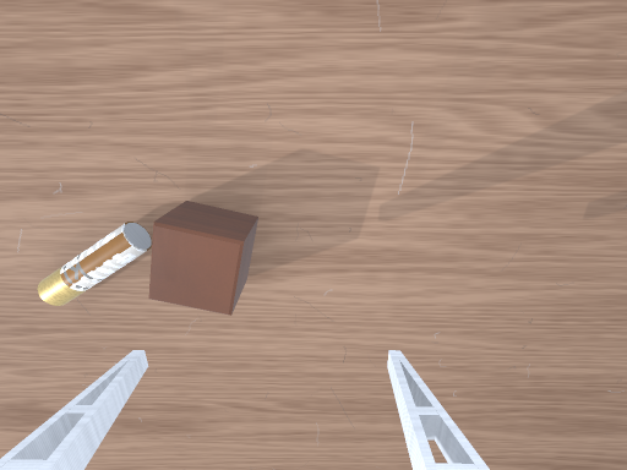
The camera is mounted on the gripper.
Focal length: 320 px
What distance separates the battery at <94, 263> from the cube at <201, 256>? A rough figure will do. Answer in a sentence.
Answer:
It comes to 0.07 m.
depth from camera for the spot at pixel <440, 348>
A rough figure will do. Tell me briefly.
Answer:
Somewhere near 0.21 m.
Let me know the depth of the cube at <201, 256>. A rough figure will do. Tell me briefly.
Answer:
Depth: 0.14 m.
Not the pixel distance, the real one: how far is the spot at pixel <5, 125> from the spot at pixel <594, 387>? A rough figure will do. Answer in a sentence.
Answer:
It's about 0.38 m.
